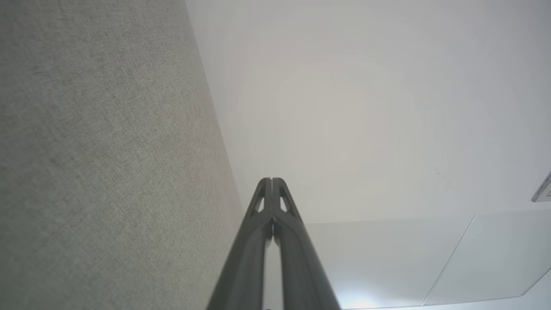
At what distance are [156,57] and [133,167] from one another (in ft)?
0.405

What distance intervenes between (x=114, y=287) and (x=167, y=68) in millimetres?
218

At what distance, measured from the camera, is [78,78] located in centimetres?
14.0

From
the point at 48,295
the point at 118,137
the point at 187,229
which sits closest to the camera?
the point at 48,295

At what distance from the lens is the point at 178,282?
23.0cm

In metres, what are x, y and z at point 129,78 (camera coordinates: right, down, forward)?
(-0.127, -0.063, 0.184)

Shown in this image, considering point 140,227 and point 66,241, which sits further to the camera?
point 140,227

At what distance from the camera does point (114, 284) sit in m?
0.156

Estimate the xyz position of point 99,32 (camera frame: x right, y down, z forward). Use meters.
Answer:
(-0.133, -0.090, 0.156)

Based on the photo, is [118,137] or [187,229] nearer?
[118,137]

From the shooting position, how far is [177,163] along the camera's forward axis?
24.6 cm

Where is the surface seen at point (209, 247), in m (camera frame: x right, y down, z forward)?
(-0.092, 0.141, 0.306)

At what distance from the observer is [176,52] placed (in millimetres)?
270

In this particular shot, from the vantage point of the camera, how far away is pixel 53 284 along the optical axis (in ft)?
0.387

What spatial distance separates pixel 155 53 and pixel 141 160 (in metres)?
0.118

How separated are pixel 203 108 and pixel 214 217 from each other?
0.569ft

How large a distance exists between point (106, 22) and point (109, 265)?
0.190 meters

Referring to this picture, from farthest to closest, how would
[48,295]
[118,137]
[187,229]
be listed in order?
1. [187,229]
2. [118,137]
3. [48,295]

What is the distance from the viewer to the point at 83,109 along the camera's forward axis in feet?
0.464

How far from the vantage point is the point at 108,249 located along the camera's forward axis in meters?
0.154

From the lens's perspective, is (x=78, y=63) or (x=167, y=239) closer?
(x=78, y=63)

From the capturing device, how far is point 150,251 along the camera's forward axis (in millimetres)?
194

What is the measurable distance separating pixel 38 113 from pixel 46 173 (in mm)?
35
